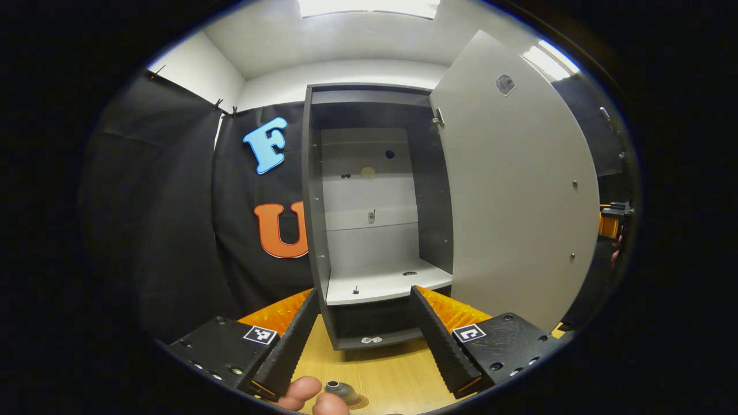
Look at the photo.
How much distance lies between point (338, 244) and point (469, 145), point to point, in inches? Just about 19.0 inches.
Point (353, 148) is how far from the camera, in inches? Around 23.8 inches.
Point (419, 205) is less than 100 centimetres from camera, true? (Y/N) Y
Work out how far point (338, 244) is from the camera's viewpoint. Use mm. 575 millimetres, roughly.
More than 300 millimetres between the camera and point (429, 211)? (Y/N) Y
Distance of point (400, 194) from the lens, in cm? About 61.4 centimetres.
